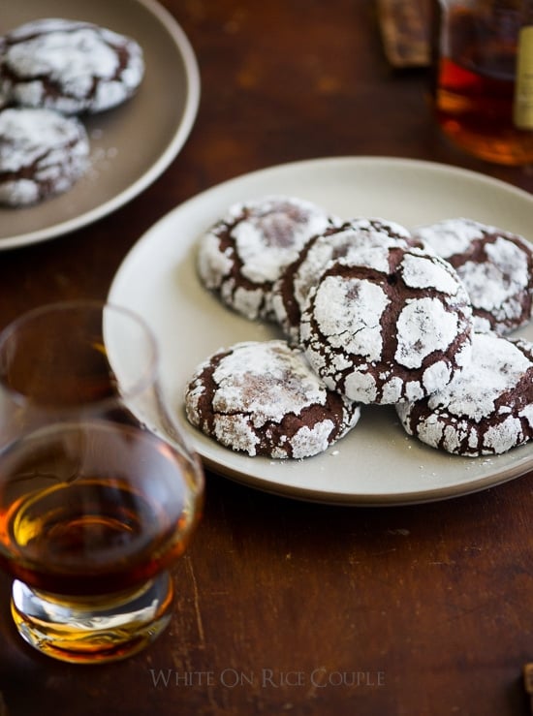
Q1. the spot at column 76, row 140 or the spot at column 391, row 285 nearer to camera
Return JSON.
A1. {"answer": "spot at column 391, row 285"}

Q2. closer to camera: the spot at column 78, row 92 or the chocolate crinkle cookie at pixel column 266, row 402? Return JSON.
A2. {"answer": "chocolate crinkle cookie at pixel column 266, row 402"}

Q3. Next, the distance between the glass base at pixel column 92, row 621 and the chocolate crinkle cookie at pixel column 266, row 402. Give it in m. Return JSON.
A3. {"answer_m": 0.09}

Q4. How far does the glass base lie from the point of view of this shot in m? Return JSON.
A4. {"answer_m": 0.43}

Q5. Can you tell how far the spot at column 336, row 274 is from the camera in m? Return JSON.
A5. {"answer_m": 0.48}

